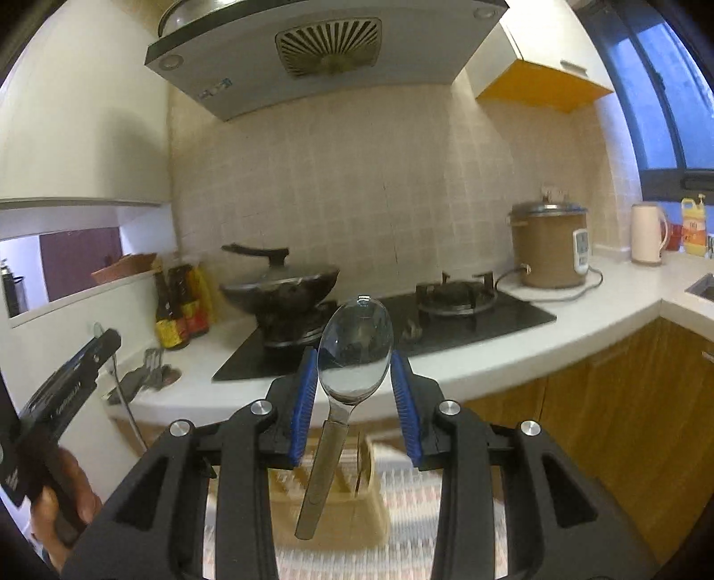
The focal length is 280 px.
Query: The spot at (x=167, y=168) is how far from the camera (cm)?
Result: 81.8
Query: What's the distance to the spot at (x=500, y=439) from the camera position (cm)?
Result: 6.7
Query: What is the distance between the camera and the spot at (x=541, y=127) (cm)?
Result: 80.9
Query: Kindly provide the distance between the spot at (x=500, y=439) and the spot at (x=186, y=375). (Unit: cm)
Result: 63.4
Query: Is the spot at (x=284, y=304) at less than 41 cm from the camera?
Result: No
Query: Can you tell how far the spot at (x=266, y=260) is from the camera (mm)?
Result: 929
